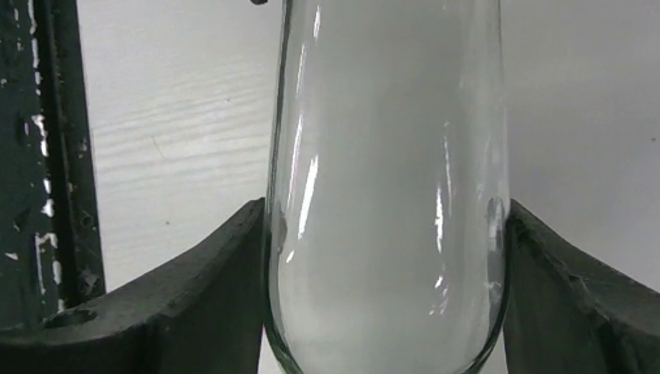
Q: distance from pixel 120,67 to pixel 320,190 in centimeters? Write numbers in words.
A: twenty-four centimetres
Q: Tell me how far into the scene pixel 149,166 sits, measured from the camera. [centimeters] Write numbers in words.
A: thirty-two centimetres
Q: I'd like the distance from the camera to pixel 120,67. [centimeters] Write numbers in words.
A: thirty-three centimetres
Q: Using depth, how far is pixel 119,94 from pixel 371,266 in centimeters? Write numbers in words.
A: twenty-four centimetres
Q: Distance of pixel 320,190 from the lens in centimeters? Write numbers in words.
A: thirteen centimetres
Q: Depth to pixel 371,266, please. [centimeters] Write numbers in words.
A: thirteen centimetres
